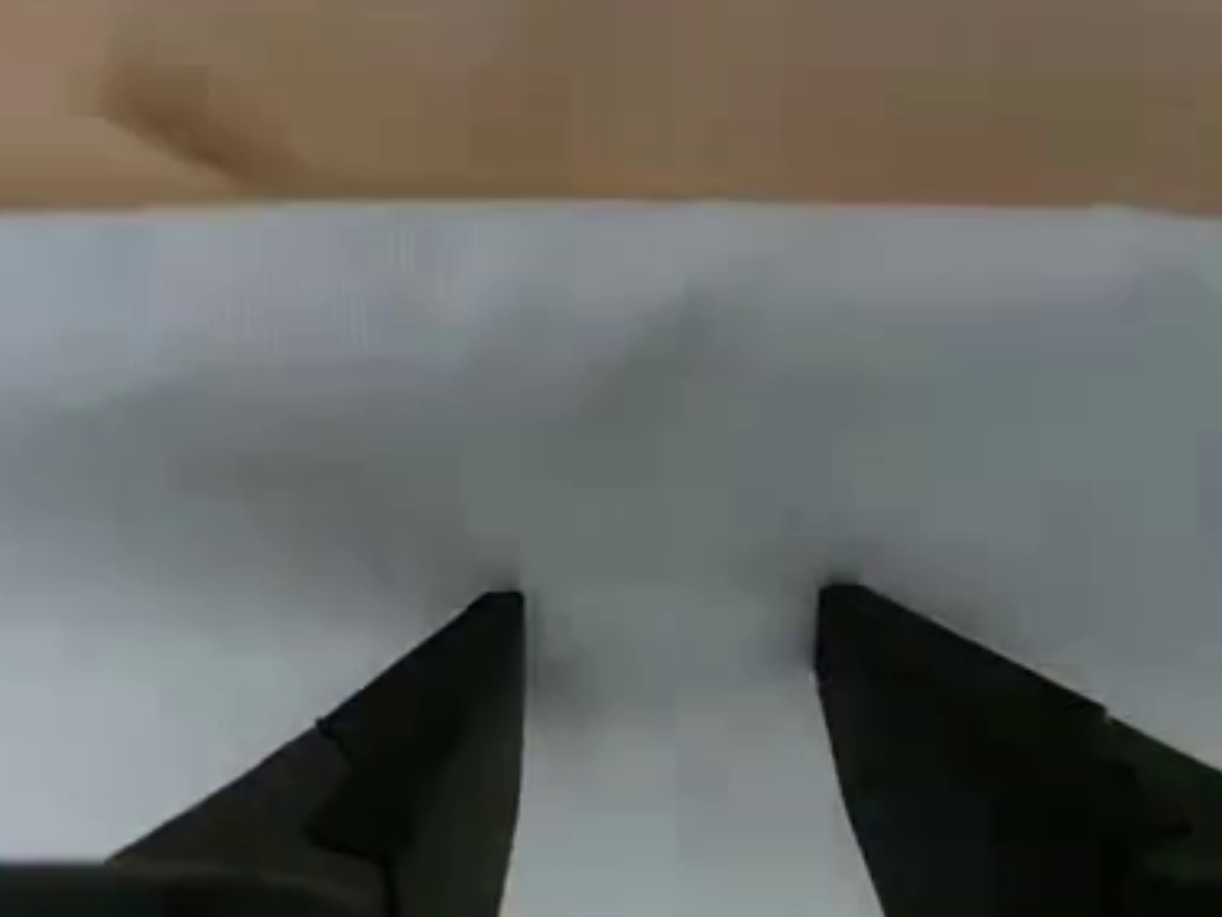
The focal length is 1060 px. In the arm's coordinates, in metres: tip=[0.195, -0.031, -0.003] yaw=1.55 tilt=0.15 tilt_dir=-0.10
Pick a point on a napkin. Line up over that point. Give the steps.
Napkin: pixel (573, 382)
Where the gripper would land: (674, 606)
Offset right in the image ~ -0.011 m
Offset up in the image ~ 0.027 m
Image right, in the arm's axes = (cos(yaw), sin(yaw)) = (cos(1.55), sin(1.55)) = (0.021, 1.000)
Image up, in the arm's axes = (-sin(yaw), cos(yaw)) = (-1.000, 0.021)
Move = offset right * image right + offset up * image up = -0.011 * (0.021, 1.000) + 0.027 * (-1.000, 0.021) = (-0.027, -0.010) m
New position = tip + move = (0.195, -0.031) + (-0.027, -0.010) = (0.168, -0.041) m
Length of the move = sqrt((-0.027)**2 + (-0.010)**2) = 0.029 m
Lined up to begin with (within 0.02 m)? 0.029 >= 0.02, so no
